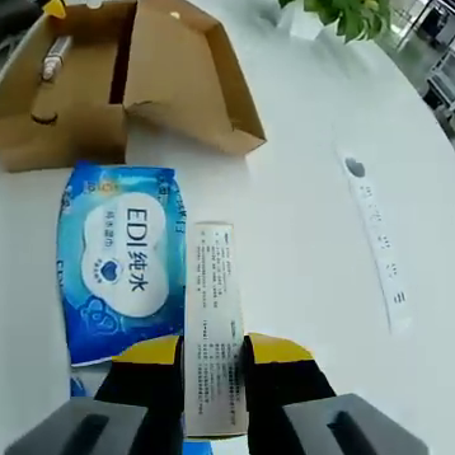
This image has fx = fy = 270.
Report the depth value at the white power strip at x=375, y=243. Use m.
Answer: 0.327 m.
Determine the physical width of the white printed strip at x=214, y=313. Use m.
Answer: 0.027 m.
